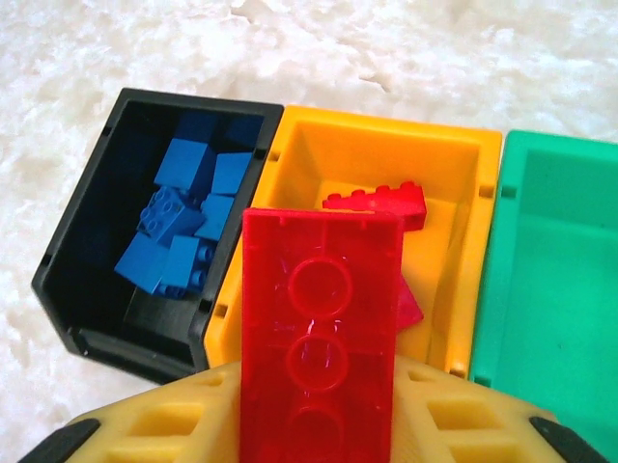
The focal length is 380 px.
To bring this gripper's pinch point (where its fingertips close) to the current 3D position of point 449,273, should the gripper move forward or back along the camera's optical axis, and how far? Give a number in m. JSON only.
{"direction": "forward", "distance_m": 0.112}

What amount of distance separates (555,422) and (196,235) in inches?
9.16

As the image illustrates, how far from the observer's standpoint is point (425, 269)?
0.823 feet

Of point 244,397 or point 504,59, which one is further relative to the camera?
point 504,59

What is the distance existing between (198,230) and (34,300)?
0.174m

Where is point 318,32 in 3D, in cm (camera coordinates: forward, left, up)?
(33.5, -0.8, 18.1)

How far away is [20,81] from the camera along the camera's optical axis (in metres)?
0.404

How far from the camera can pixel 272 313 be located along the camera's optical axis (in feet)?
0.245

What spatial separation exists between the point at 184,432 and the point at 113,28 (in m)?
0.455

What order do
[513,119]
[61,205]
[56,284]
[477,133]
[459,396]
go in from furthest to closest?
1. [61,205]
2. [513,119]
3. [56,284]
4. [477,133]
5. [459,396]

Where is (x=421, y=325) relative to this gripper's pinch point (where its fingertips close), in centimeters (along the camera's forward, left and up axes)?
(14.7, -7.1, -2.2)

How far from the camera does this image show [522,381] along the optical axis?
220 millimetres

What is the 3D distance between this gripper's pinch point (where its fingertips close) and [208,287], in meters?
0.117

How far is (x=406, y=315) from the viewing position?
0.746 ft

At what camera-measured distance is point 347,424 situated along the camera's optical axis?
75mm

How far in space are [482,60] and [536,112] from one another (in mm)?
60

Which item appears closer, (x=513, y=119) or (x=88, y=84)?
(x=513, y=119)

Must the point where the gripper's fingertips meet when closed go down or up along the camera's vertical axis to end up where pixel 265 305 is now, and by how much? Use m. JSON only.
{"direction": "up", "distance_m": 0.022}

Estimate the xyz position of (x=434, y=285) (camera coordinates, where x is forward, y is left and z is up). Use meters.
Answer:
(0.247, -0.081, -0.032)

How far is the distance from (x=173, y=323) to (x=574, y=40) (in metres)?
0.365

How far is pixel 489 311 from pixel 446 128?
95 mm

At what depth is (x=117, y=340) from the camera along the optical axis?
23.9 centimetres

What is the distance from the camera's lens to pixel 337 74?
31.7cm

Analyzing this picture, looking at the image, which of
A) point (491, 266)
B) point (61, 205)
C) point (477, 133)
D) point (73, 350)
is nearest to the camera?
point (491, 266)

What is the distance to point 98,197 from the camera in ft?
0.801

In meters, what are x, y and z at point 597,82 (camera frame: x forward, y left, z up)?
(0.268, -0.205, 0.109)

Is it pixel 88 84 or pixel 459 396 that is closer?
pixel 459 396
